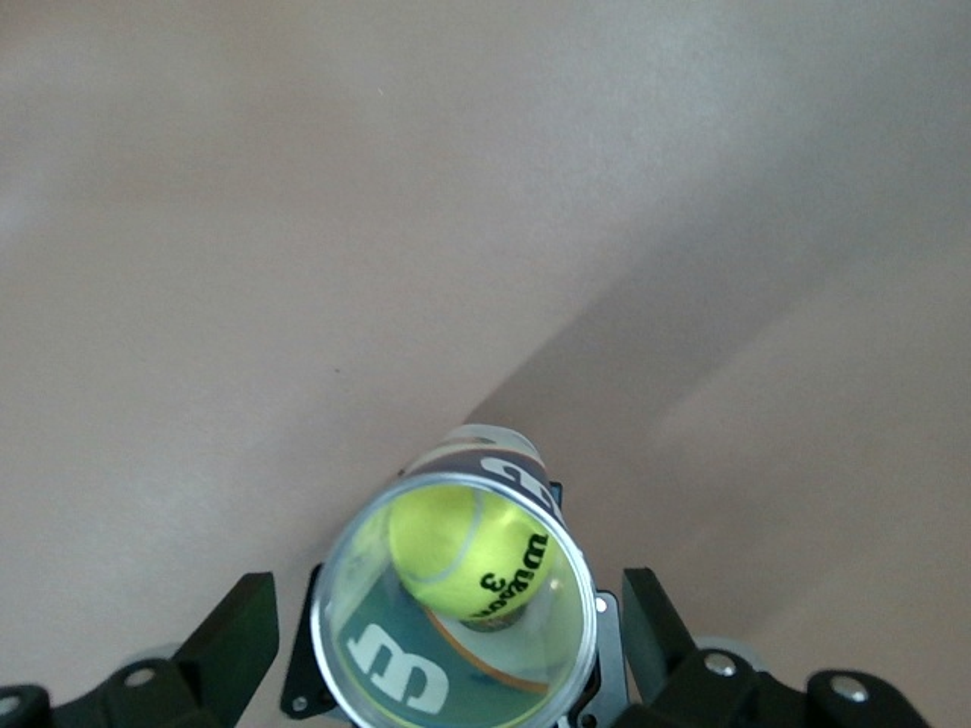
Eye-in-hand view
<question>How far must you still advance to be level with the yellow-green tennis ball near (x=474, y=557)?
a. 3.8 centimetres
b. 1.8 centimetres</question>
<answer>b</answer>
